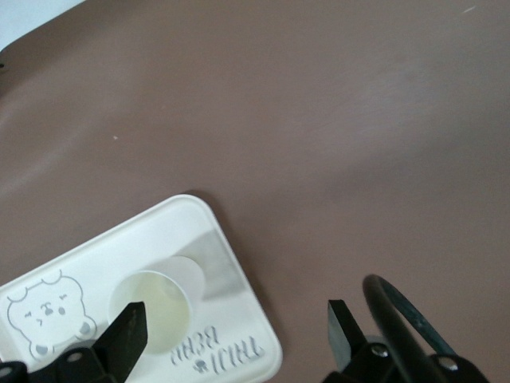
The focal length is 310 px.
- fingertip-to-tray at (88, 279) lateral offset: 18.2 centimetres left
- gripper advance to level with the tray at (88, 279): 18.5 centimetres
